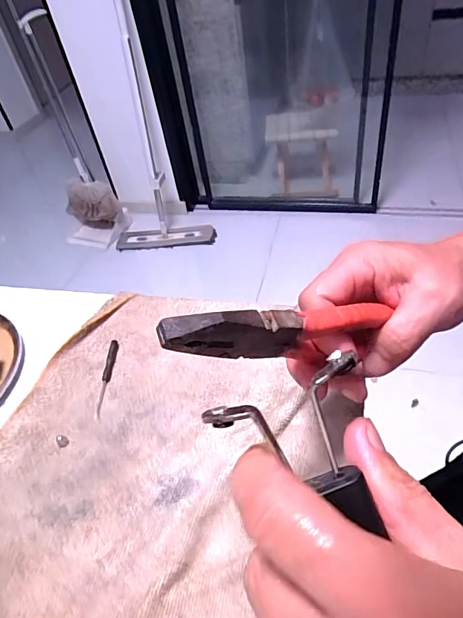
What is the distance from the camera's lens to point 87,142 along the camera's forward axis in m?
1.68

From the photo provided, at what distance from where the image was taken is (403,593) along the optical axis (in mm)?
100

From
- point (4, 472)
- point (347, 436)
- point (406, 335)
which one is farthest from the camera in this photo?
point (4, 472)

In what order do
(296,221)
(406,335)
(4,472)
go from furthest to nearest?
1. (296,221)
2. (4,472)
3. (406,335)

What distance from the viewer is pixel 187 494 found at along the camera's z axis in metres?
0.30

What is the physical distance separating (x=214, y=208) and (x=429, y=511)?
1.83 metres

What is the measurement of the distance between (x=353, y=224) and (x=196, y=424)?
5.360ft

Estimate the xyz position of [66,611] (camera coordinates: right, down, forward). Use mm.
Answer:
(-100, 184, 258)

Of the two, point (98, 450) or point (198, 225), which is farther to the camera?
point (198, 225)

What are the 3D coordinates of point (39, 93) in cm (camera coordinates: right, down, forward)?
(-100.9, -113.7, 236.6)

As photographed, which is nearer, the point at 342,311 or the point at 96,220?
the point at 342,311

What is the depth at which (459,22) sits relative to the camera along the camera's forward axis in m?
2.07

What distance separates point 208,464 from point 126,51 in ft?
4.95

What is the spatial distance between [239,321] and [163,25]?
159.8 cm

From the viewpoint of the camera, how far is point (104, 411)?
36.4 cm

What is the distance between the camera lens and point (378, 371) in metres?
0.26

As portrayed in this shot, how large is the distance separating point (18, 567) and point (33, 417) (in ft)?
0.40

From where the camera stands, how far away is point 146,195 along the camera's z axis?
6.202ft

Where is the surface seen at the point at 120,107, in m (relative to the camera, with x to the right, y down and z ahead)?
(-0.402, -0.735, 1.616)

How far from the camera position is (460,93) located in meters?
2.22

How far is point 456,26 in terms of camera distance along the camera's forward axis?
208.3cm

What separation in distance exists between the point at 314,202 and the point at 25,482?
1671mm

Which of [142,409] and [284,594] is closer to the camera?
[284,594]
